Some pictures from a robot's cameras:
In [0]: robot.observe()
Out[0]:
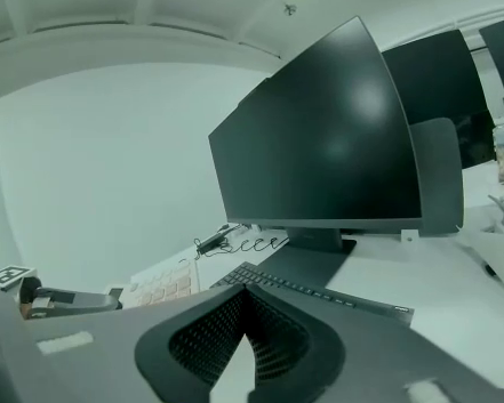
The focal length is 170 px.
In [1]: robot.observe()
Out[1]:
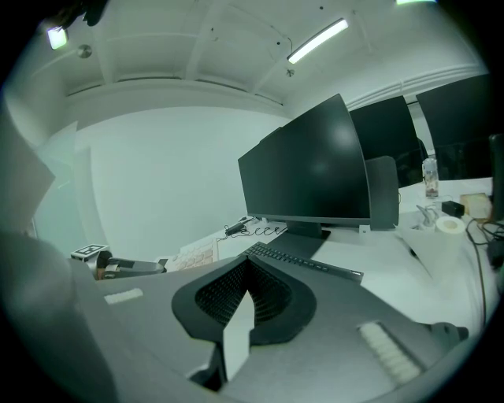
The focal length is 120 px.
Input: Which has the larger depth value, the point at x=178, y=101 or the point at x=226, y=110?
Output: point at x=226, y=110
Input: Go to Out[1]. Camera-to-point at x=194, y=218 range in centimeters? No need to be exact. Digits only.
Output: 130
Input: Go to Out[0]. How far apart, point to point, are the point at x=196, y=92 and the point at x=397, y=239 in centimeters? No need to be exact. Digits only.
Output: 190
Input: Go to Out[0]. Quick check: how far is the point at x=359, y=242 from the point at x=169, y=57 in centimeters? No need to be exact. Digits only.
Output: 223
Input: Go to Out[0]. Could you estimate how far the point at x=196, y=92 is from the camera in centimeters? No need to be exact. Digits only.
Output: 152
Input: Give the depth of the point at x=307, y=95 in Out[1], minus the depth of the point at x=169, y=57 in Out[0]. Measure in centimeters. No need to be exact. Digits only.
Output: 54
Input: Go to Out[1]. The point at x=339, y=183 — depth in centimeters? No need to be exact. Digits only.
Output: 24
